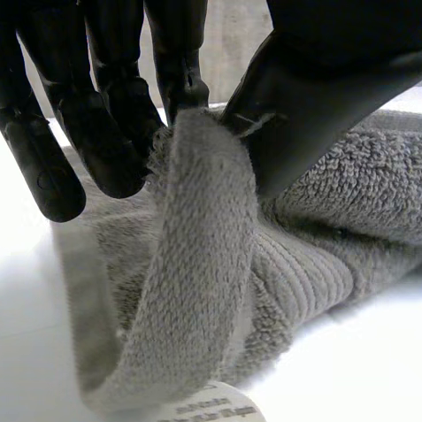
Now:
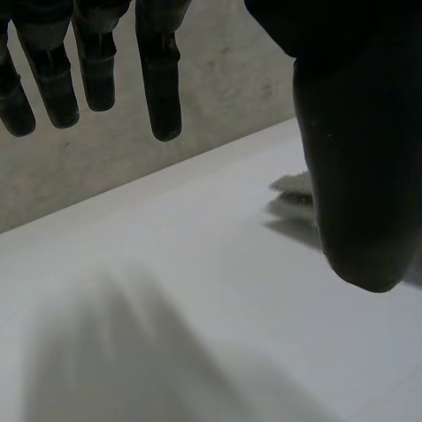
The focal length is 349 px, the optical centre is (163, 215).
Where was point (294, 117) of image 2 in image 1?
hidden
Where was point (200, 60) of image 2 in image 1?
out of view
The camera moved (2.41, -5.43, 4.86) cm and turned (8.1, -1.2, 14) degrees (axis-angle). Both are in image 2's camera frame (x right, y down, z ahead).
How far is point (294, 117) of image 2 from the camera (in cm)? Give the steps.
Match in image 1: hidden, so can't triangulate
Depth by eye ~ 75.6 cm
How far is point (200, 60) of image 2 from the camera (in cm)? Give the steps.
Match in image 1: out of view, so can't triangulate
Depth by eye ~ 65.0 cm
